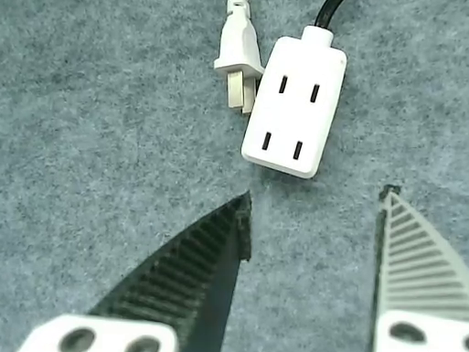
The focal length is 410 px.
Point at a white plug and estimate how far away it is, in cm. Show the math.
Pixel: (298, 93)
Edges: (276, 168), (319, 28)
Apparent size = sqrt((319 - 276)^2 + (168 - 28)^2) = 146 px
True size ≈ 5.6 cm
Depth = focal length * true size / apparent size = 410 * 5.6 / 146 = 15.7 cm
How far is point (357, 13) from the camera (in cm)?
16.4
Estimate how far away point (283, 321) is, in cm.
17.4
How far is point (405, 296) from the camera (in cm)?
9.0
